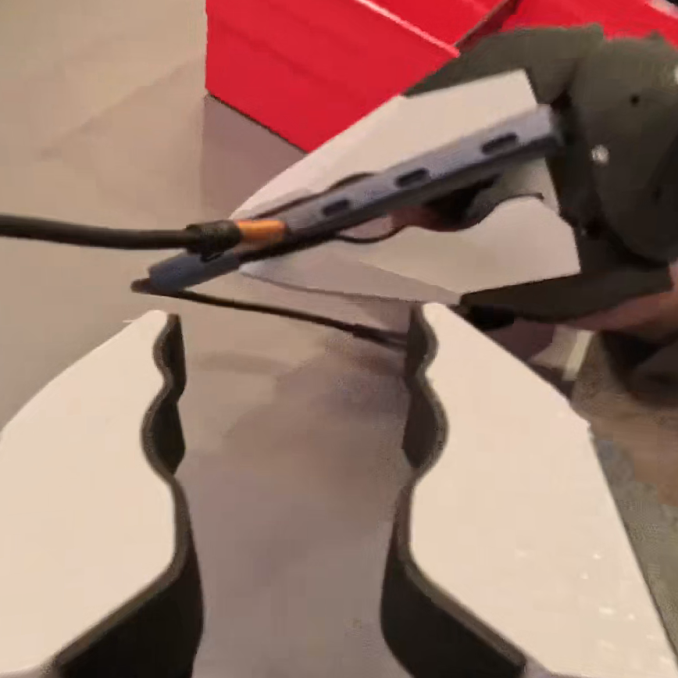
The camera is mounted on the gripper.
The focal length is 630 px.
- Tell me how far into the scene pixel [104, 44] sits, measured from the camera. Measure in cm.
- 41.4 centimetres.
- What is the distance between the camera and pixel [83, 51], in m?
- 0.404 metres.
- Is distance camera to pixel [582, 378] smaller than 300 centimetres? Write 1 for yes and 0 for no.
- 1
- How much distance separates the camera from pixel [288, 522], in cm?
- 25.5 centimetres.
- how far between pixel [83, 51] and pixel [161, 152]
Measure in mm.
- 105 millimetres.
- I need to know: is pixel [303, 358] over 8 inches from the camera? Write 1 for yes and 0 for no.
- 1
